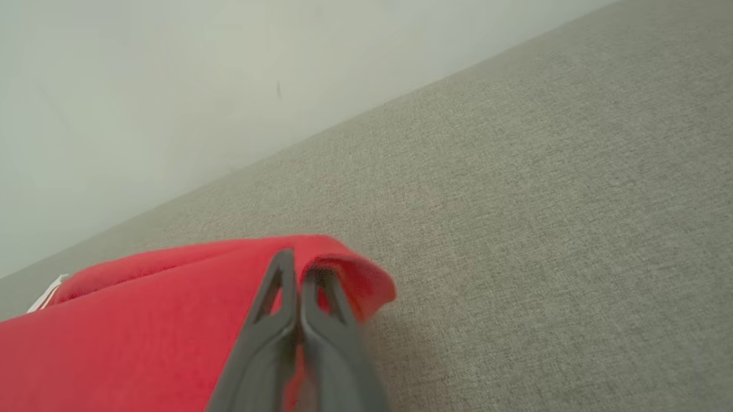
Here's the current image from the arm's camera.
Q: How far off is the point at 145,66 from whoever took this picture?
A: 44.1 cm
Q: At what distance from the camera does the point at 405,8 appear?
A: 43.1 cm
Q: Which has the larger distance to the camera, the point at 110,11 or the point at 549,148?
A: the point at 110,11
